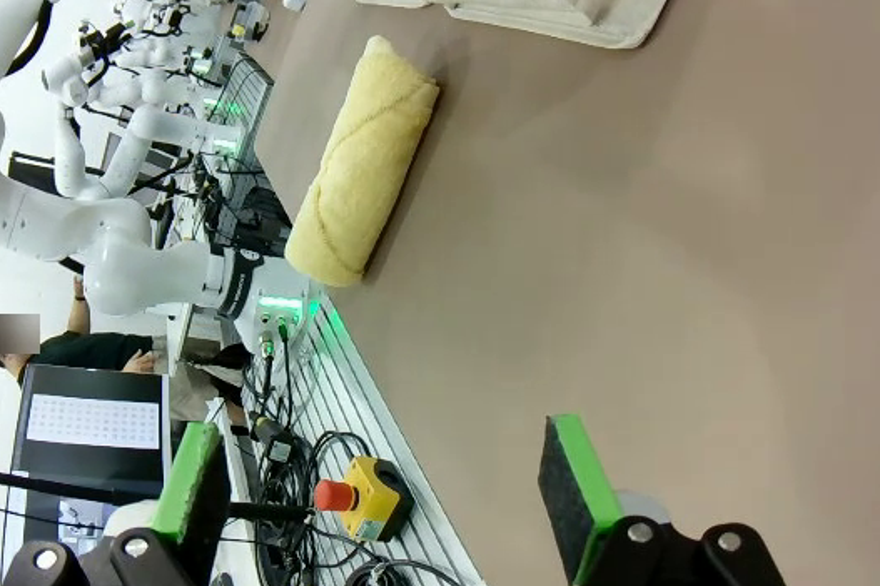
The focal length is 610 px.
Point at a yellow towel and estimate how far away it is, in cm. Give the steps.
Location: (359, 157)
Opposite edges: (318, 281), (407, 59)
Span in the image = √((407 - 318)² + (281 - 59)²) = 239 px
Real span ≈ 21.8 cm
Depth = focal length × real span / span in the image = 610 × 21.8 / 239 = 55.6 cm
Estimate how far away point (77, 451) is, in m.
1.16
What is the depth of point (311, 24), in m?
1.03
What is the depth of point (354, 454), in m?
0.82
